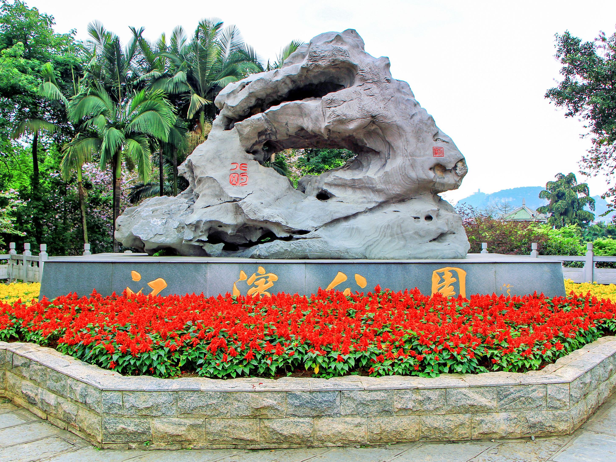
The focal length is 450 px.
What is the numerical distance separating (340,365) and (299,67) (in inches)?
198

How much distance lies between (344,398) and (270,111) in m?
4.88

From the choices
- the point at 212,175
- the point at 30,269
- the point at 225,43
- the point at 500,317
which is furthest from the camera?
the point at 225,43

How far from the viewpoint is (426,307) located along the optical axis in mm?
4176

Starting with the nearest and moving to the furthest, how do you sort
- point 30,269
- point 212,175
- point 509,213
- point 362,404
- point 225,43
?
point 362,404 → point 212,175 → point 30,269 → point 225,43 → point 509,213

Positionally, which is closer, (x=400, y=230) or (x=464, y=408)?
(x=464, y=408)

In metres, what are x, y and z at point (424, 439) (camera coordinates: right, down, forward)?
(0.66, 1.18, 2.57)

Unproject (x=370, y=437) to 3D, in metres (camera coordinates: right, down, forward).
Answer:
(0.35, 1.15, 2.52)

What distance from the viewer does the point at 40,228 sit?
48.9 ft

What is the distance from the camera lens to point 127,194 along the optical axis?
18.2 meters

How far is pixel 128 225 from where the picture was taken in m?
6.87

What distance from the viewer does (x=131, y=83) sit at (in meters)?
14.4

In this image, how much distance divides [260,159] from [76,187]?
39.7 ft

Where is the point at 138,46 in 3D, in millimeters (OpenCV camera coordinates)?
(-5283, -5727, 14136)

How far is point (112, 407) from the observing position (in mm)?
2529

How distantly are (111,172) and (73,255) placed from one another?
3.61 meters

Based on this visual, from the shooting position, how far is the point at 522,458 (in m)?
2.38

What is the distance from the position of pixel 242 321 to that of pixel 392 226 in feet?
9.96

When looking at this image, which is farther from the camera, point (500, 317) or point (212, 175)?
point (212, 175)

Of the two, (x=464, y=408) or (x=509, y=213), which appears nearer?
(x=464, y=408)

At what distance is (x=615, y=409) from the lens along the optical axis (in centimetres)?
308

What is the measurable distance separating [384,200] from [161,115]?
764 cm

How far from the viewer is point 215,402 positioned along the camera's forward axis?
99.1 inches
